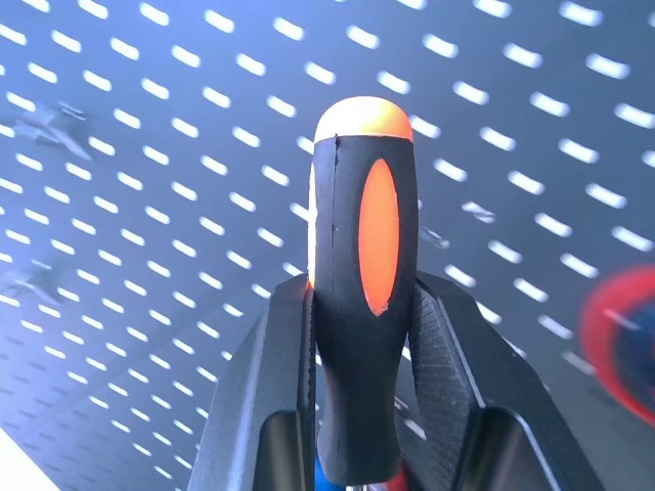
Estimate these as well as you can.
- For the log: distance between the point at (395, 170) and the orange-and-black handle at (361, 286)? Reply in plain English.
- ~2.4 centimeters
- Please report the distance between the lens and the orange-and-black handle at (361, 286). Reply in plain English.
- 8.0 centimeters from the camera.
- Report the depth difference of the point at (374, 69) with respect to the point at (375, 173). Reply in plain English.
- The point at (374, 69) is 9.7 centimeters farther back.
- What's the z-distance of the point at (411, 221) from the camera? Reply in plain English.
- The point at (411, 221) sits about 8.4 centimeters away.
- dist the point at (440, 352) to the point at (343, 324)? Reply in plain English.
- Looks like 2.0 centimeters.
- Please tell me the depth of the point at (440, 352) as seen from the camera. Reply in plain English.
- It's about 7.0 centimeters away.
- Estimate how far from the lens the point at (395, 170) is. Reply in plain English.
- Somewhere near 8.0 centimeters.
- Is the point at (391, 328) at less than 10 centimeters from the camera?
- Yes.
